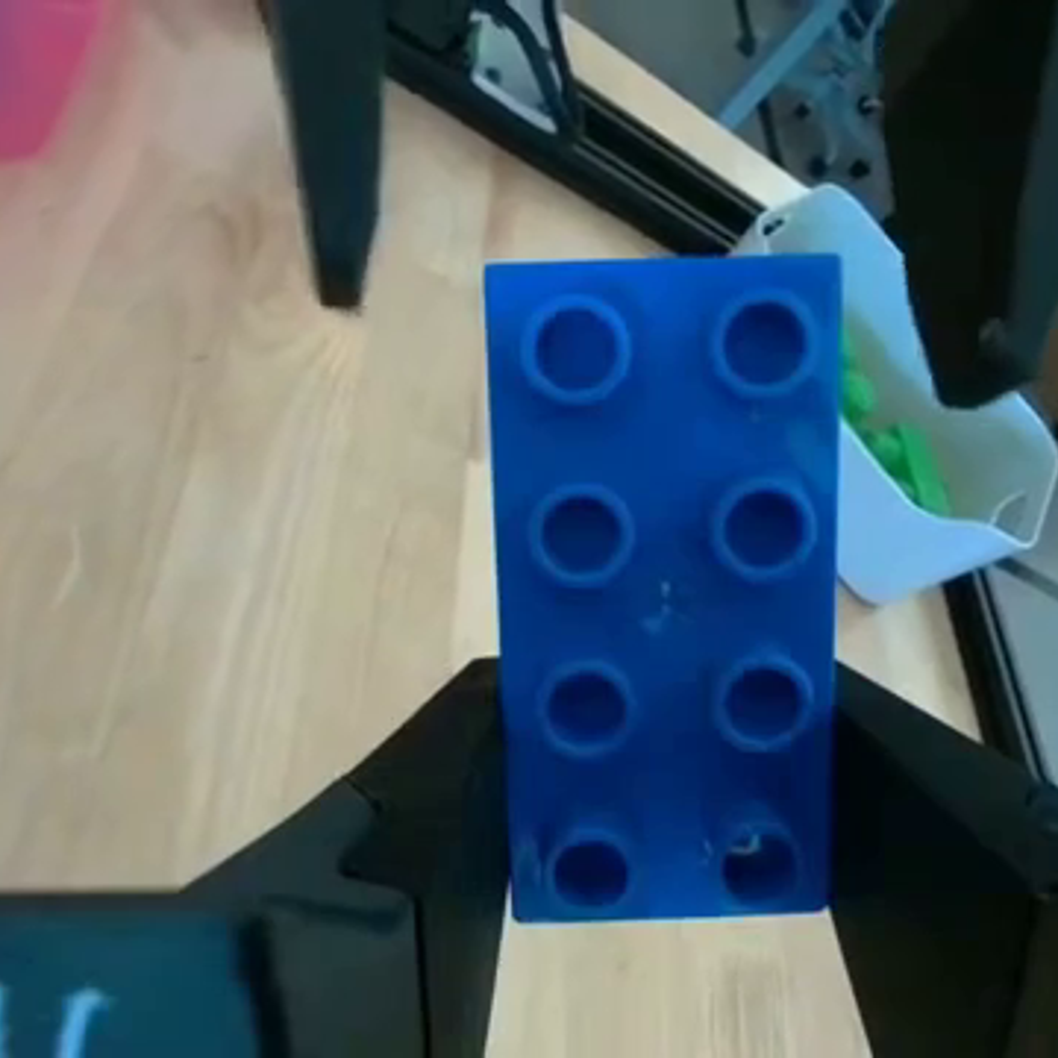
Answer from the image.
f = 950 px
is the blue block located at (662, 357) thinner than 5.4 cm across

Yep.

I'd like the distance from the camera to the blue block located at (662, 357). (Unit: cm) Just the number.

8

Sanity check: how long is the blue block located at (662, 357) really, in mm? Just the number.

61

